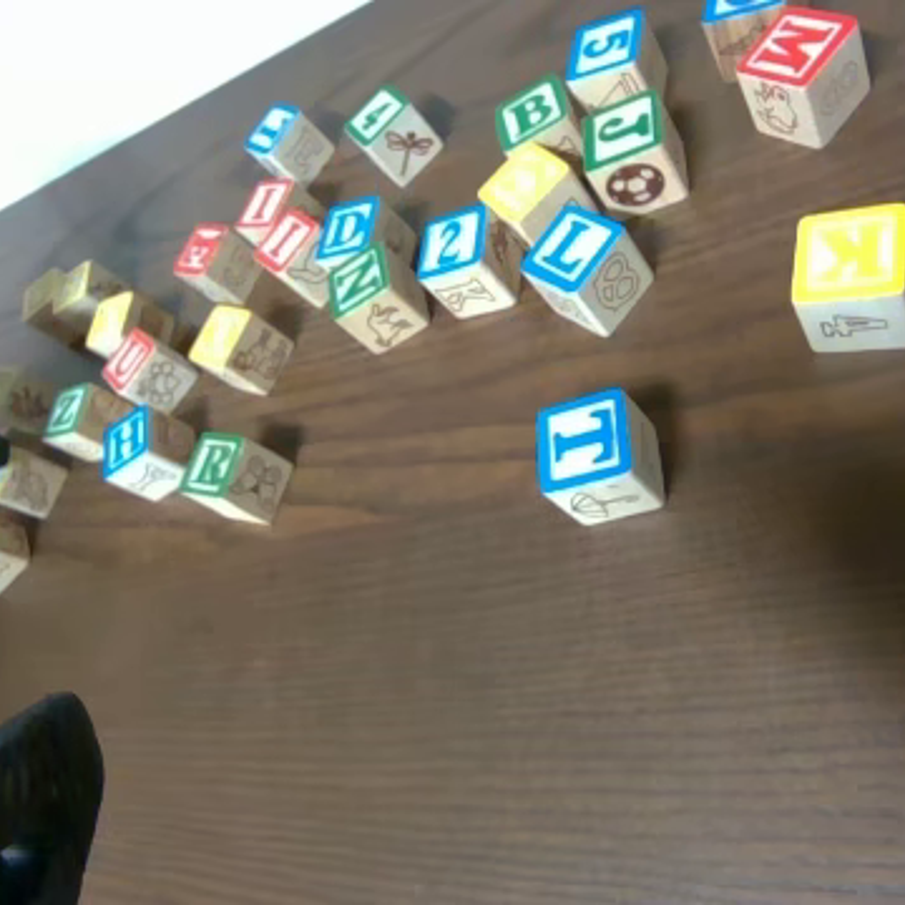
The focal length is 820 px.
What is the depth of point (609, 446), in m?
0.24
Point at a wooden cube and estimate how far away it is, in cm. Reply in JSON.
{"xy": [855, 275], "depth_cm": 22.6}
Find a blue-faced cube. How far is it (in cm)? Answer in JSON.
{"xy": [599, 456], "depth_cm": 24.5}
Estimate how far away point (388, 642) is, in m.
0.29
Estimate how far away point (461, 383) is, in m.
0.33
